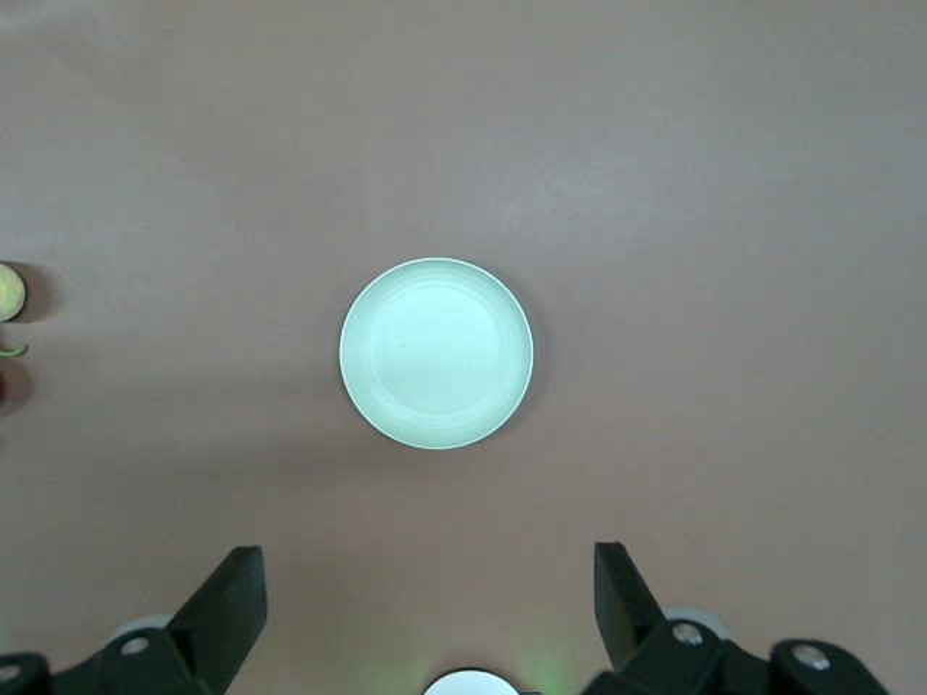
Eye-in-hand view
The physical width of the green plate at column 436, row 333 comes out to 22.2 centimetres.
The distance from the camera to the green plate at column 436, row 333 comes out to 65.9 centimetres.
